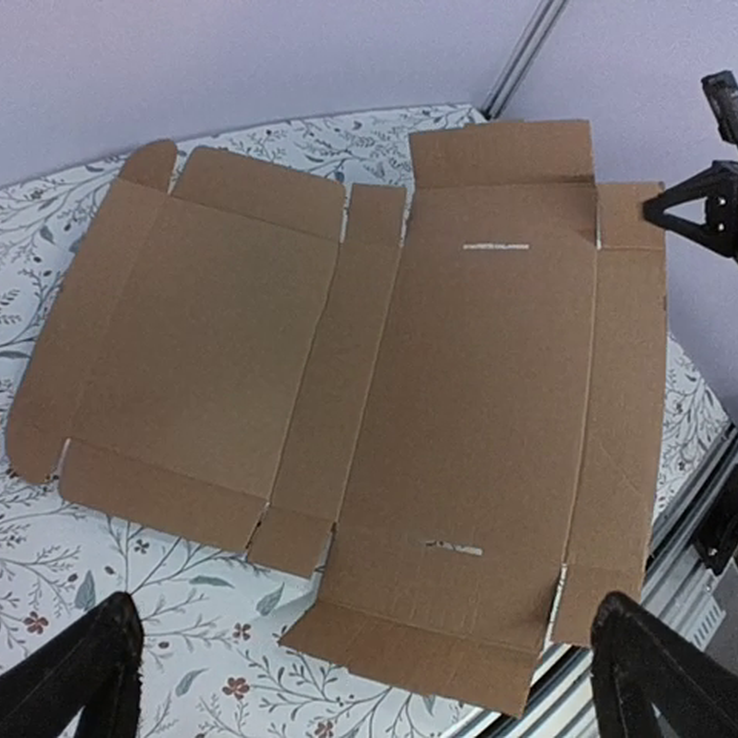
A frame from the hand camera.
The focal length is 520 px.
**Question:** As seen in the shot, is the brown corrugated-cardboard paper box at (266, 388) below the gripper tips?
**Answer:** No

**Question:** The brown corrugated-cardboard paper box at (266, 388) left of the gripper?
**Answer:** Yes

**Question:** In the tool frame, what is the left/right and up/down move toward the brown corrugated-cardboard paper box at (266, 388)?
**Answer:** Left by 8.5 centimeters, then down by 11.6 centimeters

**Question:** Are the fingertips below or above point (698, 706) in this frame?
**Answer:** Above

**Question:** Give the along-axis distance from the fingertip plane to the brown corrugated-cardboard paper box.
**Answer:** 32.3 centimeters

